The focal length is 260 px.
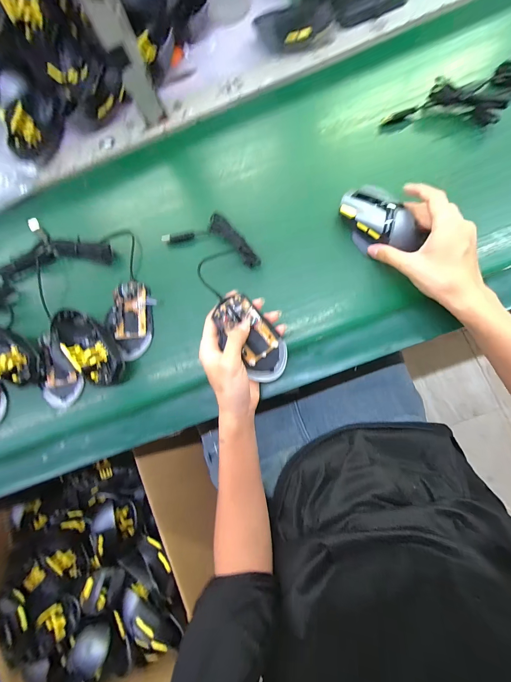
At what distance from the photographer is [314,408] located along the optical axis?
0.450 meters

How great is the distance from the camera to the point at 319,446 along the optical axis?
366 mm

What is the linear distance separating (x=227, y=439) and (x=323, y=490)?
0.477 feet

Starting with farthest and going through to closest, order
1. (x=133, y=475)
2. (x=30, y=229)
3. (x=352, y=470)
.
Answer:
(x=133, y=475)
(x=30, y=229)
(x=352, y=470)

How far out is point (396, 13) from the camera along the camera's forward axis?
15.64 inches

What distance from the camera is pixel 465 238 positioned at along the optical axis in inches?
11.36

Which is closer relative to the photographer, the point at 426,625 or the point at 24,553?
the point at 426,625

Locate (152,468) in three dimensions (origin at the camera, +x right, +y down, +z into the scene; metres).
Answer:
(-0.200, 0.246, 0.511)

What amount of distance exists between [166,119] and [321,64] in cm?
26.0

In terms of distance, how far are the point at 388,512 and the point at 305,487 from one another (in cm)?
9.7

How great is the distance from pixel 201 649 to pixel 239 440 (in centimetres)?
19.3

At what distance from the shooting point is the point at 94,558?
479 mm

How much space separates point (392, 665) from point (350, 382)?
0.315 metres

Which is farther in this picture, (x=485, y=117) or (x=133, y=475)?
(x=133, y=475)

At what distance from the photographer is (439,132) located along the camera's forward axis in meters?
0.393

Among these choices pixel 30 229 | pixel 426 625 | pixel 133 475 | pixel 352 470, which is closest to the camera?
pixel 426 625

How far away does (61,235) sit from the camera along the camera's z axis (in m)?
0.408

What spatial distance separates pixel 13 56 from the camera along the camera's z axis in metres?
0.403

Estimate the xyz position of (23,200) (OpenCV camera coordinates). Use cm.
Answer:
(-36.4, -22.1, 41.3)

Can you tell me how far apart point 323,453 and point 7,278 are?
0.552 meters

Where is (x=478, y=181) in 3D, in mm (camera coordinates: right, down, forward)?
(325, -232, 384)

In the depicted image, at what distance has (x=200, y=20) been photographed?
42.4cm
